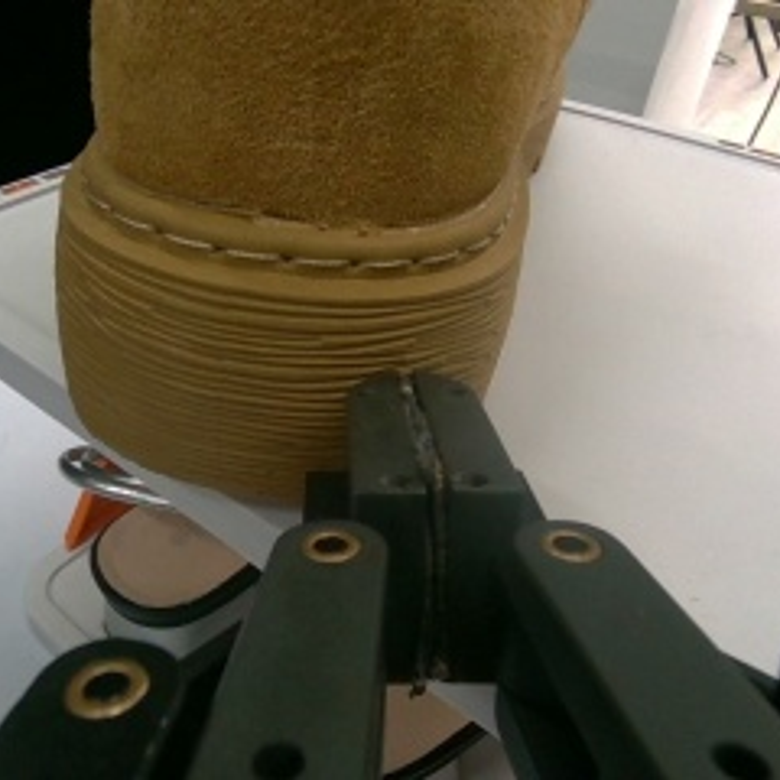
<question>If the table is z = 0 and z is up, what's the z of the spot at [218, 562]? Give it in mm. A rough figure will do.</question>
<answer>61mm.</answer>
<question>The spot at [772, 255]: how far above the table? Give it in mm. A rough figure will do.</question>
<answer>179mm.</answer>
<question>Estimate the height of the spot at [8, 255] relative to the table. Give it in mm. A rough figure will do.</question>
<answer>173mm.</answer>
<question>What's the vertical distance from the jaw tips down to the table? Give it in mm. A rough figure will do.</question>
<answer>192mm.</answer>
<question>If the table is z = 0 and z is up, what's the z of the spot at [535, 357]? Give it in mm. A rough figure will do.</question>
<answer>175mm.</answer>
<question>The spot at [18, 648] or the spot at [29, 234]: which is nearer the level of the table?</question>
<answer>The spot at [18, 648].</answer>
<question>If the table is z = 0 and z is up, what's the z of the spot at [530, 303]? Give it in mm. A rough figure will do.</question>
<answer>175mm.</answer>
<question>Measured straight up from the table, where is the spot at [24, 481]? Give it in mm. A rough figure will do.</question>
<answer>0mm.</answer>
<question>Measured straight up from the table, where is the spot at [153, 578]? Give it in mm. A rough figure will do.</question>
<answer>61mm.</answer>
